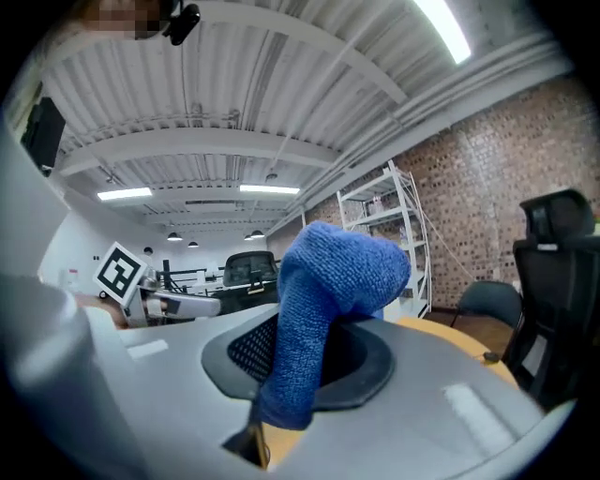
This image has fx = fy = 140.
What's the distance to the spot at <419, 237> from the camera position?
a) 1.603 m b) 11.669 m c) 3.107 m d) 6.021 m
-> a) 1.603 m
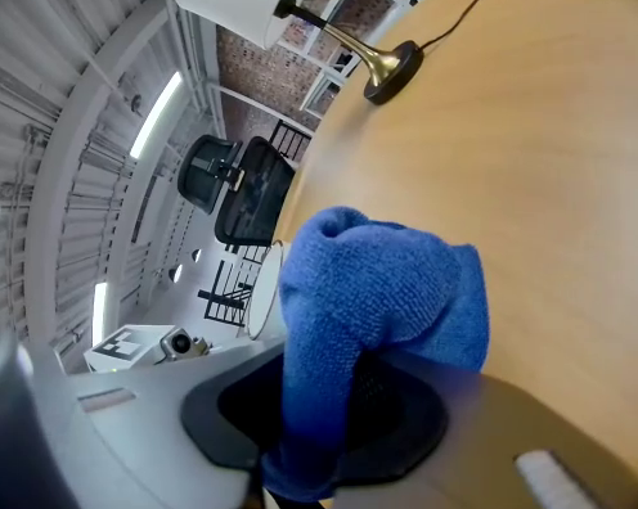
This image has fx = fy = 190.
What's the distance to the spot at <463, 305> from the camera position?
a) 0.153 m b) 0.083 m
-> b) 0.083 m
